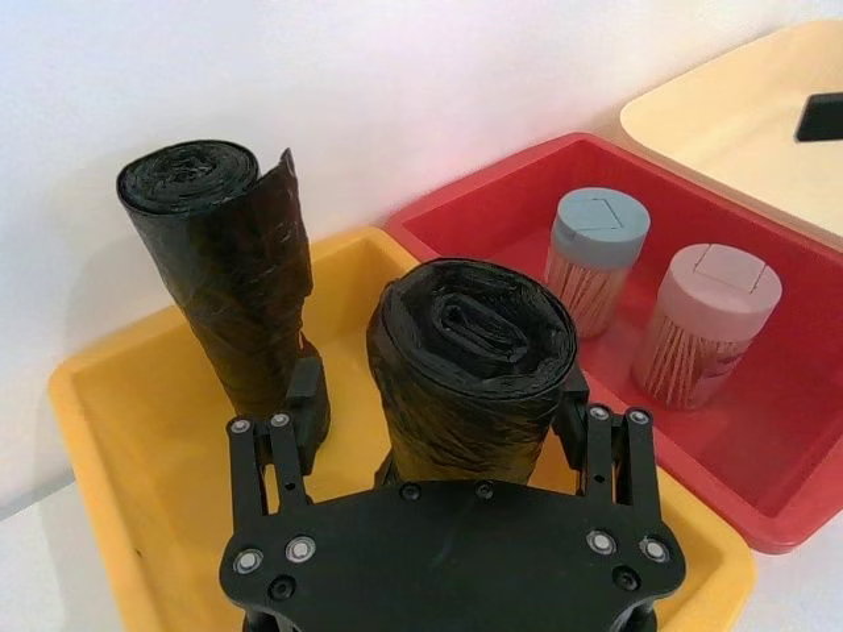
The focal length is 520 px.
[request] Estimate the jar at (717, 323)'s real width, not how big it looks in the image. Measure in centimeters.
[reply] The width of the jar at (717, 323) is 4.8 cm.
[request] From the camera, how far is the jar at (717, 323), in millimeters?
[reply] Relative to the camera, the jar at (717, 323) sits at a depth of 237 mm.
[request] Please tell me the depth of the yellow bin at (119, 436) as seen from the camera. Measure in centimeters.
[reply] The yellow bin at (119, 436) sits 25.0 cm from the camera.
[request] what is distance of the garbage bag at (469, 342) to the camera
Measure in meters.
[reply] The camera is separated from the garbage bag at (469, 342) by 0.131 m.
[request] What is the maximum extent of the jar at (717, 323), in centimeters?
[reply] Based on the photo, the length of the jar at (717, 323) is estimated at 8.7 cm.
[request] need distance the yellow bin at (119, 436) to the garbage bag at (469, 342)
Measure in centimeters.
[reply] A straight line from the yellow bin at (119, 436) to the garbage bag at (469, 342) would be 20.6 cm long.
